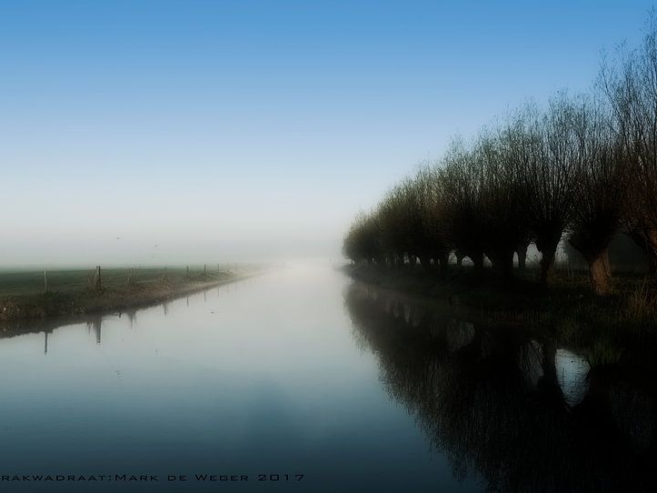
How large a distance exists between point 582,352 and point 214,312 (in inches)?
861

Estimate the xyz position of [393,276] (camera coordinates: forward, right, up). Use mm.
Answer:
(57937, 7573, -3584)

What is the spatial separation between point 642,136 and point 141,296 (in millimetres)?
33258

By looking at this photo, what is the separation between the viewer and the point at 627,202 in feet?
63.5

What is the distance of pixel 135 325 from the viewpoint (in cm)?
2475

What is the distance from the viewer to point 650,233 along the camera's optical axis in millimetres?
19720

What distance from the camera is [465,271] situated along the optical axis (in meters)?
42.4

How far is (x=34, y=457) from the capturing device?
7.98 m

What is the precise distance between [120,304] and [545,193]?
1080 inches

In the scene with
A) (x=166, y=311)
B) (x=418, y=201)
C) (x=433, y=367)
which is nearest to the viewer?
(x=433, y=367)

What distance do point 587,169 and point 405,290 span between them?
76.7 ft

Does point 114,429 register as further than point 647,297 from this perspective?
No

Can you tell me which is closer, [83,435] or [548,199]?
[83,435]

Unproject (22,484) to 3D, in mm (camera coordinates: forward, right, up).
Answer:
(7027, -4362, -3386)

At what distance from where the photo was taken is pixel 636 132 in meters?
19.4

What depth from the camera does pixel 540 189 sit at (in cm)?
2724

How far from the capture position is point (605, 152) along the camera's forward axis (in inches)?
925

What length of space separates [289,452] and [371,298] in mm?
33722

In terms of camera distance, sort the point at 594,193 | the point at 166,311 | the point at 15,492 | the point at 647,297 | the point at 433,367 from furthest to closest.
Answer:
the point at 166,311 > the point at 594,193 > the point at 647,297 > the point at 433,367 > the point at 15,492

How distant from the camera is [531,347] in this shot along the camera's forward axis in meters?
17.5

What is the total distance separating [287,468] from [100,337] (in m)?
16.1

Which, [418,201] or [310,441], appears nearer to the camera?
[310,441]

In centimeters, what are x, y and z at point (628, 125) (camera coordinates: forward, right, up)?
(1988, 1208, 485)
